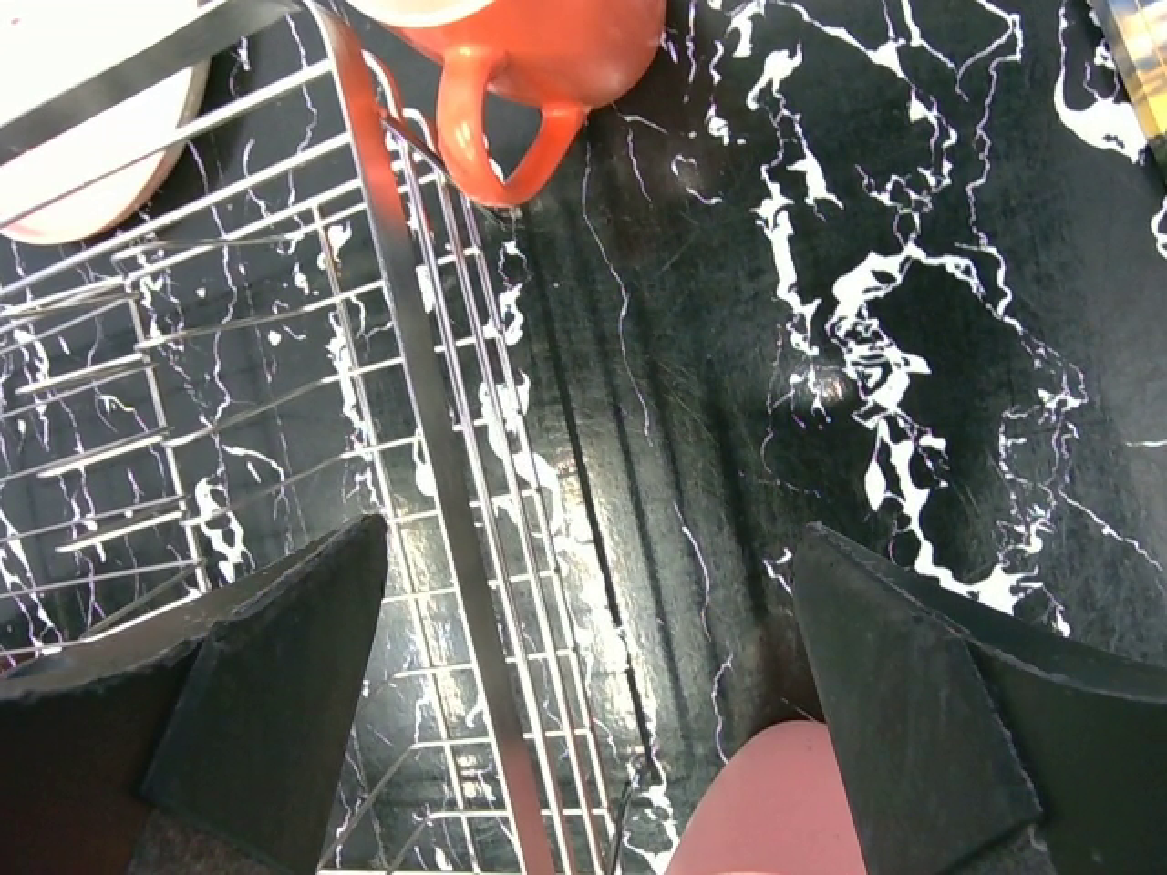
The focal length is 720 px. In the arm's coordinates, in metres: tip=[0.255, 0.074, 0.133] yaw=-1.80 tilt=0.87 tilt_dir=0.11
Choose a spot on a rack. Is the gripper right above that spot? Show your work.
Rack: at (179, 454)
Where the gripper would land: (709, 477)
Gap right in the image ≈ -0.265 m
Gap up in the image ≈ 0.004 m
Image right, in the arm's axes = (cos(yaw), sin(yaw)) = (cos(-1.80), sin(-1.80)) = (-0.227, -0.974)
Image up, in the arm's axes = (-sin(yaw), cos(yaw)) = (0.974, -0.227)
Move = gap right × image right + gap up × image up = -0.265 × (-0.227, -0.974) + 0.004 × (0.974, -0.227) = (0.064, 0.257) m
Target = tip + move = (0.255, 0.074) + (0.064, 0.257) = (0.319, 0.331) m
Length of the move = √(0.064² + 0.257²) = 0.265 m
Lined up (within 0.02 m)? 0.265 ≥ 0.02, so no
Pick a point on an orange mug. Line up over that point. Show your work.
Orange mug: at (557, 55)
Where the gripper would land: (709, 477)
Gap right in the image ≈ -0.025 m
Gap up in the image ≈ 0.124 m
Image right, in the arm's axes = (cos(yaw), sin(yaw)) = (cos(-1.80), sin(-1.80)) = (-0.227, -0.974)
Image up, in the arm's axes = (-sin(yaw), cos(yaw)) = (0.974, -0.227)
Move = gap right × image right + gap up × image up = -0.025 × (-0.227, -0.974) + 0.124 × (0.974, -0.227) = (0.126, -0.004) m
Target = tip + move = (0.255, 0.074) + (0.126, -0.004) = (0.381, 0.070) m
Length of the move = √(0.126² + (-0.004)²) = 0.126 m
Lined up to begin with (within 0.02 m)? 0.126 ≥ 0.02, so no
